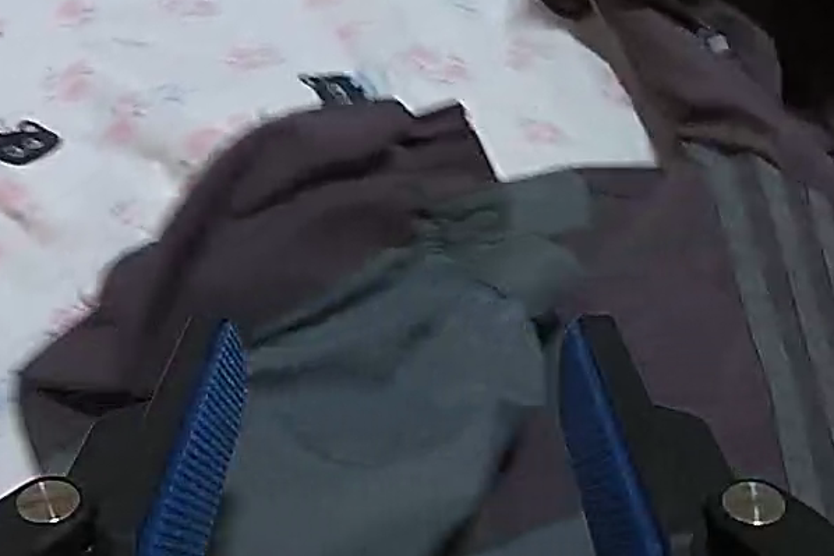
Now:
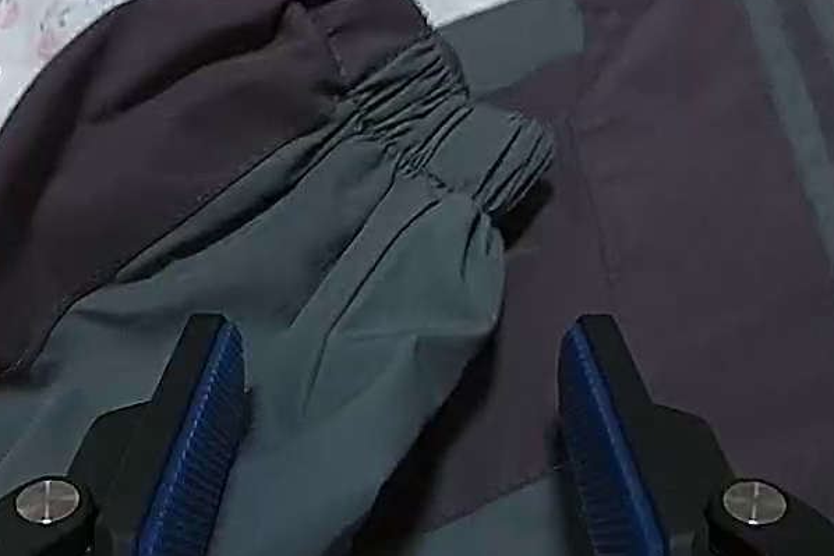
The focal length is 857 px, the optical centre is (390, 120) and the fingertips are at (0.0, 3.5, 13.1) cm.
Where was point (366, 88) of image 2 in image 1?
[446, 215]
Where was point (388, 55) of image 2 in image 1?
[465, 193]
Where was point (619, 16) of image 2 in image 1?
[618, 199]
